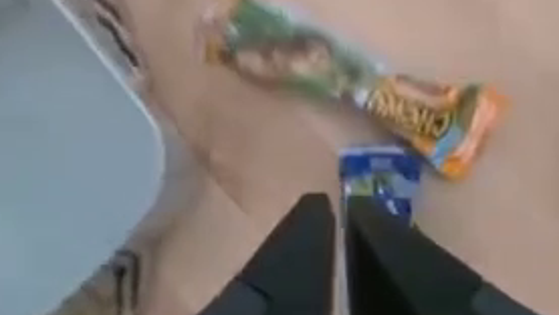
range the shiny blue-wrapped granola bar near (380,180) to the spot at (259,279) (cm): 20.7
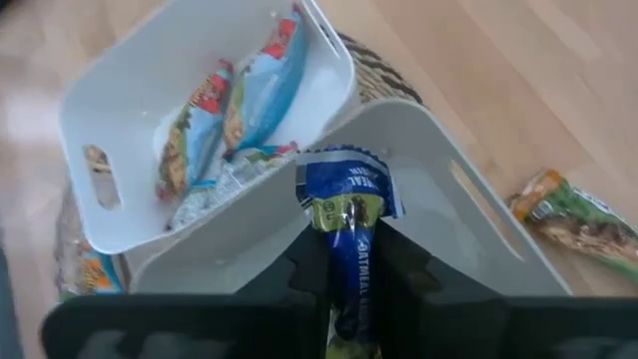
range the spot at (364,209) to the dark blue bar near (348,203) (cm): 0.4
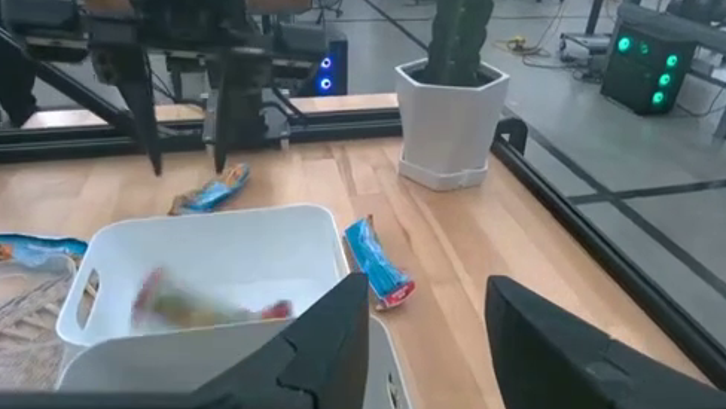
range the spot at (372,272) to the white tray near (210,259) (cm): 15.4
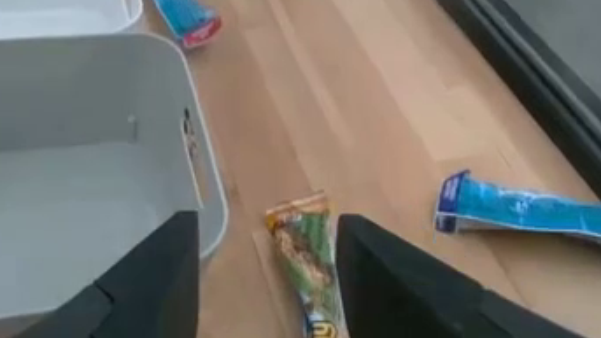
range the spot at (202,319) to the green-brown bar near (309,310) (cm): 5.5
